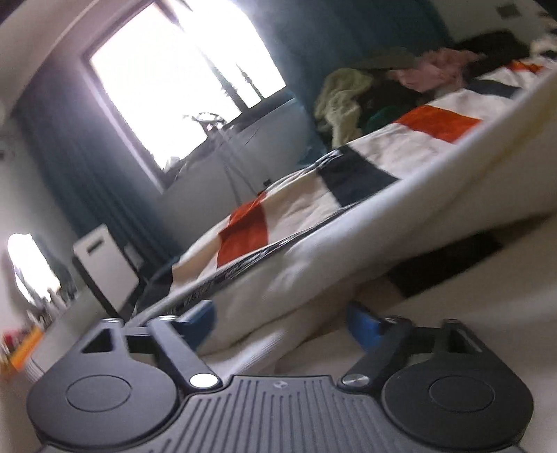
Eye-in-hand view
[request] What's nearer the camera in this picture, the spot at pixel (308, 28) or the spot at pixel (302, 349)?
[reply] Going with the spot at pixel (302, 349).
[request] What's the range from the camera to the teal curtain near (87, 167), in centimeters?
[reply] Its depth is about 139 cm.
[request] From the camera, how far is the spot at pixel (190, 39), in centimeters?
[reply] Roughly 131 cm.
